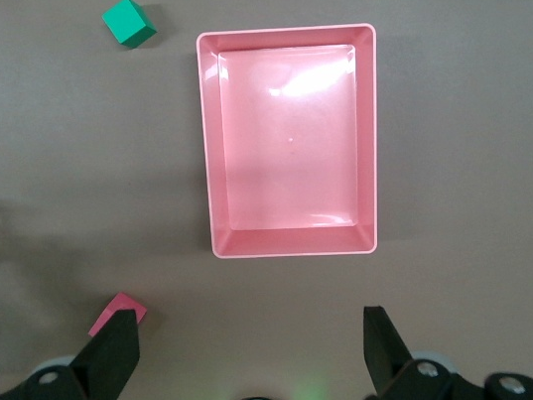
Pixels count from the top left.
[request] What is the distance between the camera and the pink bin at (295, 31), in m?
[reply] 0.520 meters from the camera.
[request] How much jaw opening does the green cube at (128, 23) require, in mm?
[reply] Probably around 58 millimeters.
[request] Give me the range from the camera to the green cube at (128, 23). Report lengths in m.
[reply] Approximately 0.563 meters.
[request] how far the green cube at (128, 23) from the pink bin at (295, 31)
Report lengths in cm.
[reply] It's about 24.9 centimeters.
